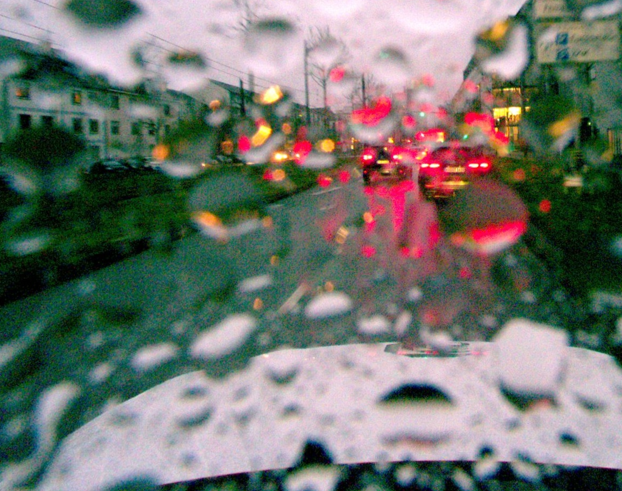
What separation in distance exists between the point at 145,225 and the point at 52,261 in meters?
2.79

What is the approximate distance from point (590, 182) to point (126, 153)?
6569 cm

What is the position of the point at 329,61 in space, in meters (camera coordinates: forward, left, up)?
(29.86, -1.08, 10.61)

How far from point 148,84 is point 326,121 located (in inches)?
439

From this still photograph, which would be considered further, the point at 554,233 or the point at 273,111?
the point at 273,111

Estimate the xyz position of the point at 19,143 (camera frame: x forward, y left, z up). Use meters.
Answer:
(54.38, 26.43, 9.84)

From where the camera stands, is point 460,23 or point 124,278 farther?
point 460,23

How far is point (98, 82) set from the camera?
66.4m

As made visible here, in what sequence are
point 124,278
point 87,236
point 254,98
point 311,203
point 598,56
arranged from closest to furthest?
1. point 124,278
2. point 87,236
3. point 598,56
4. point 311,203
5. point 254,98

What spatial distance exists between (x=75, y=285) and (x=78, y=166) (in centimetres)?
3971

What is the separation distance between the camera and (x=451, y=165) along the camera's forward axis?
11867 mm

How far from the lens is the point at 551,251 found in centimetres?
683

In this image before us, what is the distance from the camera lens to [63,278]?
715cm

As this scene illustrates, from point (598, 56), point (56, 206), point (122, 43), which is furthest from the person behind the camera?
point (122, 43)

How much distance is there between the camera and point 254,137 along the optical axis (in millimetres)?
18367

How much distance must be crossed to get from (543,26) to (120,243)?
9.57 metres

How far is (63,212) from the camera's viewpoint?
13.8 m

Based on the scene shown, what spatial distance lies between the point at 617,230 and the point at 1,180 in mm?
38986

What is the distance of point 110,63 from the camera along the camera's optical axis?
31731 mm

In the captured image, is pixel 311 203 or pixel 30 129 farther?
pixel 30 129

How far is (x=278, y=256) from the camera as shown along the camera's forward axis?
7.62 meters

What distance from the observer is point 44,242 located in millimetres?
9016

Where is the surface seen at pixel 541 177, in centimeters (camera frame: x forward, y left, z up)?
(1683, -793, 219)
